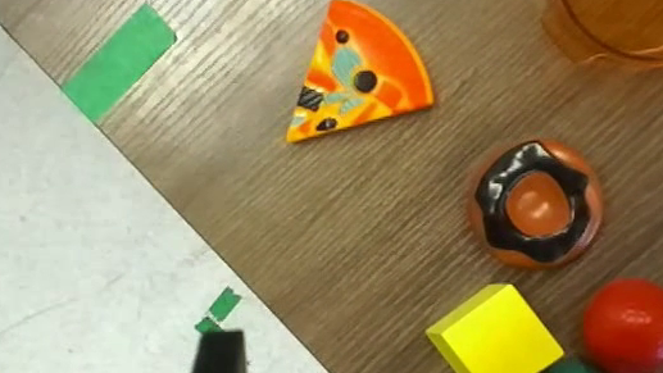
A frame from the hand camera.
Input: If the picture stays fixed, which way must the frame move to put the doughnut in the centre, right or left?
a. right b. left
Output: a
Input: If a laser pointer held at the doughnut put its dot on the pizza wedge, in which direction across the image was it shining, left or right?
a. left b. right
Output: a
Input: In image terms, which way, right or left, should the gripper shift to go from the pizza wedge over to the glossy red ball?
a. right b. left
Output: a
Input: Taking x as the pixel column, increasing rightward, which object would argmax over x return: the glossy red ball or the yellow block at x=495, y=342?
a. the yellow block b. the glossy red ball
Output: b
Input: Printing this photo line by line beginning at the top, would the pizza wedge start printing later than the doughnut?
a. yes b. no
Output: b
